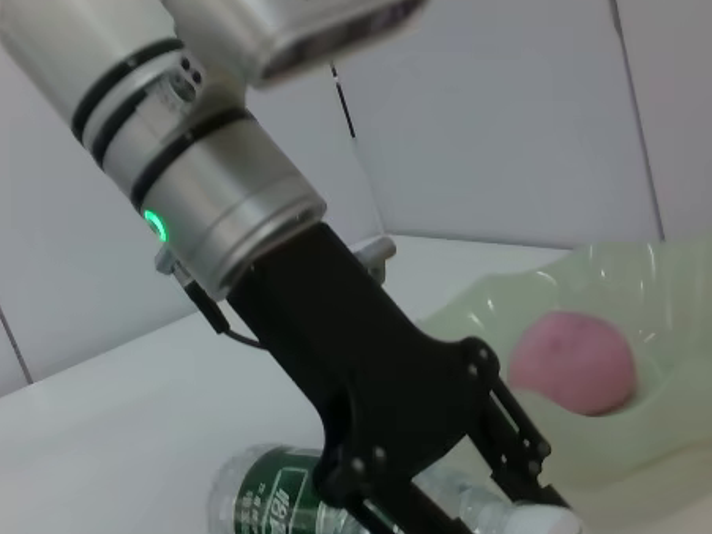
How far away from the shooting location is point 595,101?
72.2 centimetres

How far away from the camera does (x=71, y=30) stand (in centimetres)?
33.4

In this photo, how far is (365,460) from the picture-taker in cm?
30.6

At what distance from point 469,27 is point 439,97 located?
3.45 inches

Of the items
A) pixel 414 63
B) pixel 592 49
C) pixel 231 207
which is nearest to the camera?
pixel 231 207

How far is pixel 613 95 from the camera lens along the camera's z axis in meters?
0.706

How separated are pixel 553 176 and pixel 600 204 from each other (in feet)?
0.173

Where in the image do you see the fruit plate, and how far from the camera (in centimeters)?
[700,384], 41.2 centimeters

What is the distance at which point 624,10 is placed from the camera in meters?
0.667

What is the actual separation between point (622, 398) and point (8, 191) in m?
0.614

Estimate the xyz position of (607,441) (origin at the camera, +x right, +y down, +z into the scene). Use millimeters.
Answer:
(107, 74, 409)

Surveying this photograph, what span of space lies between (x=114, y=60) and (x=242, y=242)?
0.077m

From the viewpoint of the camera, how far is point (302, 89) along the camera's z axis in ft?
3.340

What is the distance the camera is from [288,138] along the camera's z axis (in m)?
1.017

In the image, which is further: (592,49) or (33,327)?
(33,327)

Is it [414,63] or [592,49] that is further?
[414,63]

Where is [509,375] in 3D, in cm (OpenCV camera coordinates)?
(8.5, 6.0, 52.9)

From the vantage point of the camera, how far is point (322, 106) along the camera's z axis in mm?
1032
